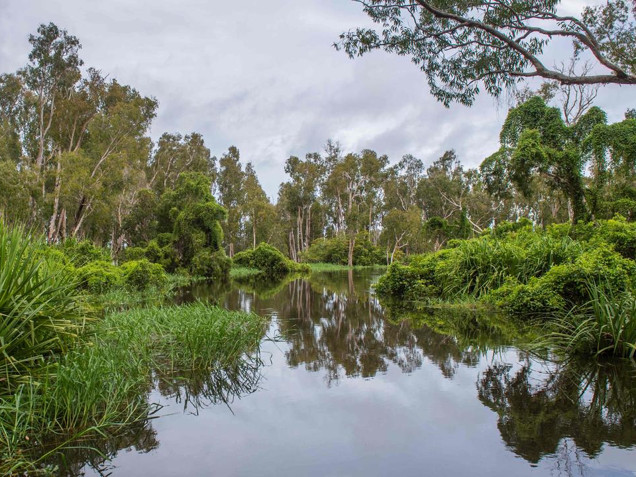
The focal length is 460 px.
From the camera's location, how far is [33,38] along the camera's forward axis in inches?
1032

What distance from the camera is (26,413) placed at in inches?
130

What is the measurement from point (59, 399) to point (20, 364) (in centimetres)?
49

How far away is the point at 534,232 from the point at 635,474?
1305cm

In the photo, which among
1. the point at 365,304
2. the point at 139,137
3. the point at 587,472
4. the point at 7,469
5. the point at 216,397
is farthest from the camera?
the point at 139,137

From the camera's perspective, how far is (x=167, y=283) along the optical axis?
1954 cm

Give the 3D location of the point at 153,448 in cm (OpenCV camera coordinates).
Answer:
(-139, 177, 377)

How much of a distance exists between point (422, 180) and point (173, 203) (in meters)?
29.6

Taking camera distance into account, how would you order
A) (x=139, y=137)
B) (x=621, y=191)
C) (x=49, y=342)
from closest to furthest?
(x=49, y=342) → (x=621, y=191) → (x=139, y=137)

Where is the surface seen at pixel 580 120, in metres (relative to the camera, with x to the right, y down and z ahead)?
(11.58, -5.22, 21.40)

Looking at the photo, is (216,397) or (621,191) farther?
(621,191)

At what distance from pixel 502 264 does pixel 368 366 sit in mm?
7098

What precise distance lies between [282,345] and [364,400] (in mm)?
3014

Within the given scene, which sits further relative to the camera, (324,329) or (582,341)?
(324,329)

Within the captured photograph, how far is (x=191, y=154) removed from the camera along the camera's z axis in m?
41.4

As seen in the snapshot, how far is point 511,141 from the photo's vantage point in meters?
21.0

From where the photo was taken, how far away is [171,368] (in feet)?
18.8

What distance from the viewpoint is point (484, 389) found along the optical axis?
17.9 feet

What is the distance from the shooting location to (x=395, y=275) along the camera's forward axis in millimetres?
15549

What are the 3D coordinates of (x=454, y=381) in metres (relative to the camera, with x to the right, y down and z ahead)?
(1.67, 1.77, 5.84)

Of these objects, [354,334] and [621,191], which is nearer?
[354,334]

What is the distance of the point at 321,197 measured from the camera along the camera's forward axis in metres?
50.4

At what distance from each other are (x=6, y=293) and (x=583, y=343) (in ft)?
23.0
